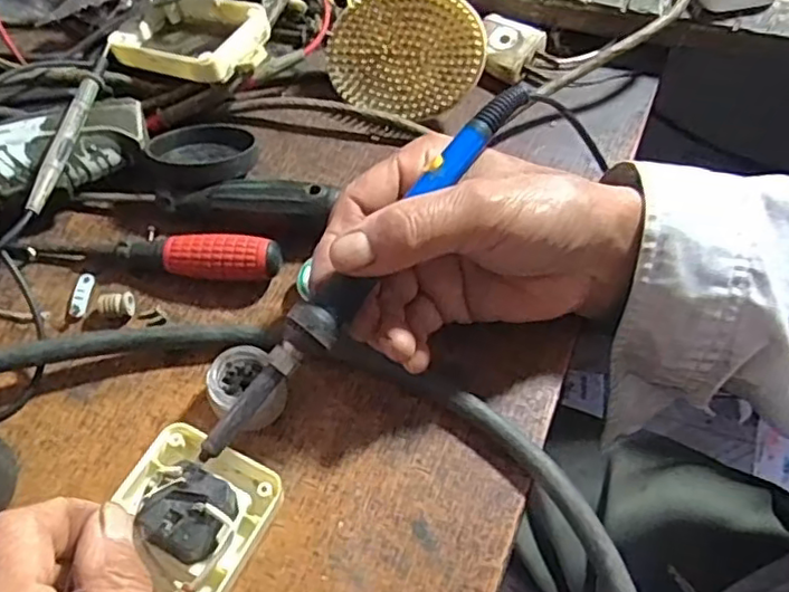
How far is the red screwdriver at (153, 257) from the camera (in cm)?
35.2
